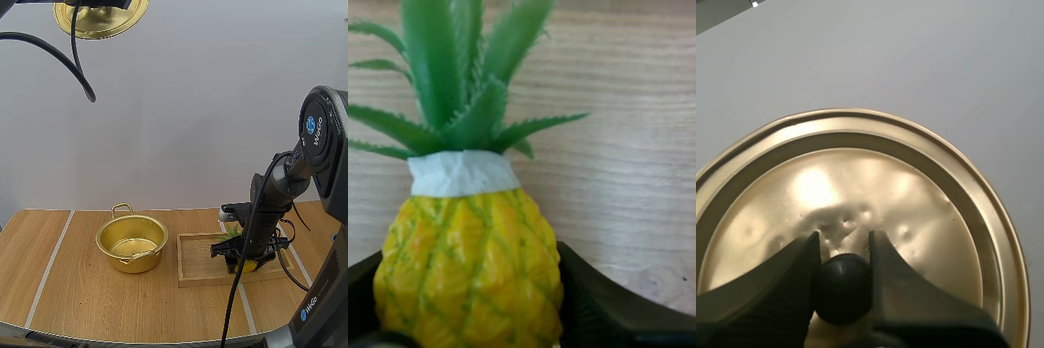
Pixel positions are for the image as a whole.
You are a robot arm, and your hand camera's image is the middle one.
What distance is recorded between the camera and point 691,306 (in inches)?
5.05

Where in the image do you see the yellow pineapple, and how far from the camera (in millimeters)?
[469, 275], 68 millimeters

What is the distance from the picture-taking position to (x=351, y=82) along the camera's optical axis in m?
0.125

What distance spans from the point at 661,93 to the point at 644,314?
0.103 metres

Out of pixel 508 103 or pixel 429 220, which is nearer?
pixel 429 220

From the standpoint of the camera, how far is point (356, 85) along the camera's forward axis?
12.5 cm

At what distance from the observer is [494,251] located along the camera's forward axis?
0.232 ft

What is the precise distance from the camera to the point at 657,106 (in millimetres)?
129

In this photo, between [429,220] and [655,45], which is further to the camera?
[655,45]

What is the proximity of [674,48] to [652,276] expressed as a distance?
104 millimetres

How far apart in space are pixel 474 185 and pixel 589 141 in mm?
68

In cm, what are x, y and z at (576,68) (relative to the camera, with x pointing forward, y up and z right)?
(12.8, 4.8, 2.4)

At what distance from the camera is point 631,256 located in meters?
0.128

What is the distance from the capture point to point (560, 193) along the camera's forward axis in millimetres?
127

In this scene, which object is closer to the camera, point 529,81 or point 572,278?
point 572,278

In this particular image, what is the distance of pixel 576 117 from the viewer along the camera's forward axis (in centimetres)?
12.8

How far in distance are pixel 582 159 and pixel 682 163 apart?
1.78 inches

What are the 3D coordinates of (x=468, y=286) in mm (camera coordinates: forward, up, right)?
(67, -27, -13)
